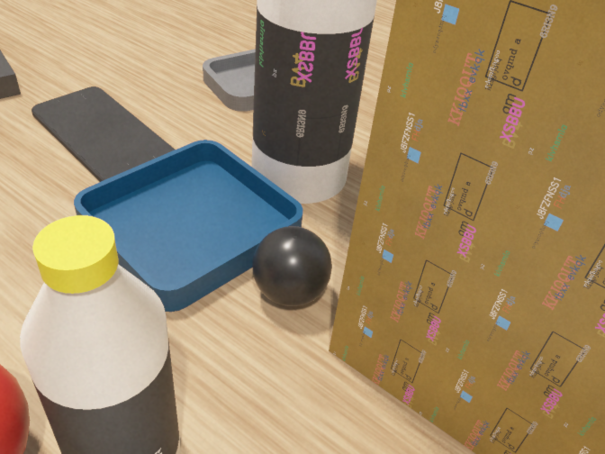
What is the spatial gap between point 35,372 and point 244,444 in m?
0.15

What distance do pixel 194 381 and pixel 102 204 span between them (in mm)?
188

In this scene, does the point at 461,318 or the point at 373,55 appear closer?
the point at 461,318

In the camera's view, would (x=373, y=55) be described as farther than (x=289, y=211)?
Yes

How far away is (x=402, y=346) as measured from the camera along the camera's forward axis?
0.35 meters

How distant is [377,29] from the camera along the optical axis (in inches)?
31.22

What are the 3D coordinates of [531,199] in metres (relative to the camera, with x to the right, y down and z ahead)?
(0.095, -0.011, 0.252)

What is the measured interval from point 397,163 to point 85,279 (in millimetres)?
151

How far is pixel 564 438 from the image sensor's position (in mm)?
310

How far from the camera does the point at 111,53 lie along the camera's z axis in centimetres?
68.9

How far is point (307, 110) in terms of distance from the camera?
0.46m

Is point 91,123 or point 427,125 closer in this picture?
point 427,125

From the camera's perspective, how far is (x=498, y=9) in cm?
22.1

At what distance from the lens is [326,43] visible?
1.379 feet

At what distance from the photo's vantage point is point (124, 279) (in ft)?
0.81

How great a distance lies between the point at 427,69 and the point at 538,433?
201 millimetres

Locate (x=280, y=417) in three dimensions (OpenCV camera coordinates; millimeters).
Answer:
(-14, 118, 368)
